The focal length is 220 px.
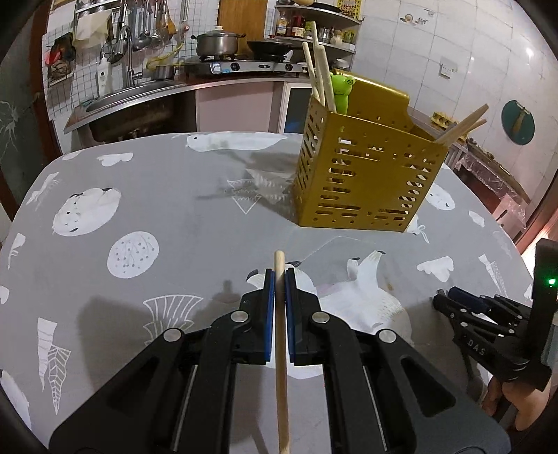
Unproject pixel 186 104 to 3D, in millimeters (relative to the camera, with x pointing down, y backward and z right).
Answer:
(-577, -875, -456)

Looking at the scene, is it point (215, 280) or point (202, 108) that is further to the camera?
point (202, 108)

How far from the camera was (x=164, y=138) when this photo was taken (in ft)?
1.114

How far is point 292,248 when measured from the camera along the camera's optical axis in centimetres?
21.6

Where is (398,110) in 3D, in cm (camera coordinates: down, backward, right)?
(-14.0, -21.4, 14.9)

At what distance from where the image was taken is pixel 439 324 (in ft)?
0.539

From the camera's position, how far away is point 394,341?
0.199 feet

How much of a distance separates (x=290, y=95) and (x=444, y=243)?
51.55 inches

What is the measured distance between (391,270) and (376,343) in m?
0.171

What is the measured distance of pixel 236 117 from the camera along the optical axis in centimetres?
111.0

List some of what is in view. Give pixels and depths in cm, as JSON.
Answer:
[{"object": "table", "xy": [181, 224], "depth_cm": 21.6}, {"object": "wooden chopstick", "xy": [281, 353], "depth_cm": 9.8}]

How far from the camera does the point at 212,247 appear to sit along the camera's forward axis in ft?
0.663

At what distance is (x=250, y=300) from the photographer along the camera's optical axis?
0.093 m

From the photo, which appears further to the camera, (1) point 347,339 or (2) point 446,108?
(2) point 446,108

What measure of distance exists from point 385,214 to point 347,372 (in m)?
0.220

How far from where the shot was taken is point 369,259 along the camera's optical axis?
21.8cm

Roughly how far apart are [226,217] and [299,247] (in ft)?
0.278

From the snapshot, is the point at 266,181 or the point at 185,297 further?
the point at 266,181
